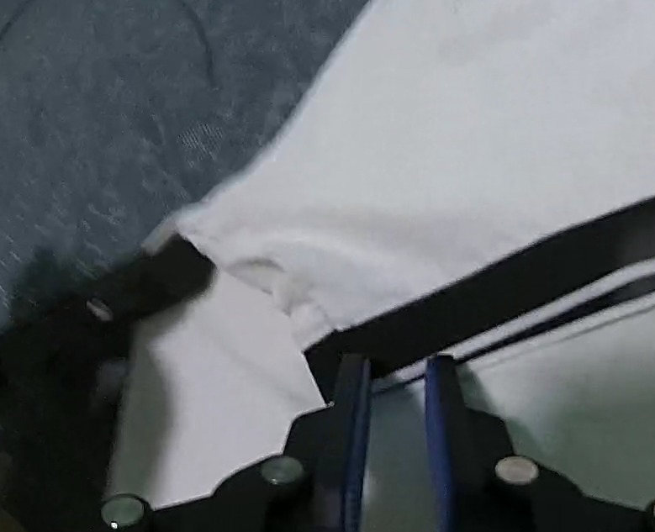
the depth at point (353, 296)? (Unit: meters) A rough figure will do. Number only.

0.14

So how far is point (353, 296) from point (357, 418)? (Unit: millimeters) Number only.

43

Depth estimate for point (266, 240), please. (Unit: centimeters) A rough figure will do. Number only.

15

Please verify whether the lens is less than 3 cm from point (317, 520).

nope

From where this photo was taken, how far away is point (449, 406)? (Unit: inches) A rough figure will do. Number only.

4

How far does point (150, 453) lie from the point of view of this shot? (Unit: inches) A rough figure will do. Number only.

6

